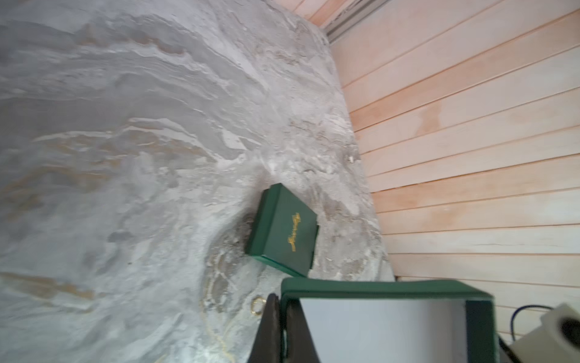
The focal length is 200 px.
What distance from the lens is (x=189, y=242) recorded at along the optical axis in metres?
0.19

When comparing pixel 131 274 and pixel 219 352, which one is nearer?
pixel 131 274

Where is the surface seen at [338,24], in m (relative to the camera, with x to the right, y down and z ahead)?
(0.121, -0.366, 0.522)

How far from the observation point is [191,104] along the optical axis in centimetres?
21.3

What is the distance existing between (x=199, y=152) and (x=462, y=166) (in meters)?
0.60

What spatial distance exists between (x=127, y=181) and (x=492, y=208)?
0.71 metres

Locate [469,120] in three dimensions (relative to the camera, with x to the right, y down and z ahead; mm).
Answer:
(412, -131, 483)

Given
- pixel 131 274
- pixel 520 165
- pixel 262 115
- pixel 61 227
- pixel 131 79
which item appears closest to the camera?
pixel 61 227

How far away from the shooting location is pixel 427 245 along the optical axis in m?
0.61

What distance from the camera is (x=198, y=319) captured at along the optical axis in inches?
7.10

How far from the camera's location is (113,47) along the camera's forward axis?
0.554 feet

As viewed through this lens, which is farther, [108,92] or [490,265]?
[490,265]

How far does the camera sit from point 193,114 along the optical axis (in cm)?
21.3

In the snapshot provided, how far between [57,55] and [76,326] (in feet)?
0.57

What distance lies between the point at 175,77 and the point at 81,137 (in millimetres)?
97

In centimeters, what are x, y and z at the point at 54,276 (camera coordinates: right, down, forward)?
(-14.6, 5.5, 12.2)

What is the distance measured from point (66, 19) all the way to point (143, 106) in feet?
0.22

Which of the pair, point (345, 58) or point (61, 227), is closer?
point (61, 227)

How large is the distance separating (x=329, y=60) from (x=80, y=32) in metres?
0.49

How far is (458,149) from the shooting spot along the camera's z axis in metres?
0.51

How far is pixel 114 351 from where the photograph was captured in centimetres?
13.6

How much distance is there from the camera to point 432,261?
60.9 cm

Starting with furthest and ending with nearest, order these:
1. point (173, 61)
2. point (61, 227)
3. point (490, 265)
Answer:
point (490, 265)
point (173, 61)
point (61, 227)
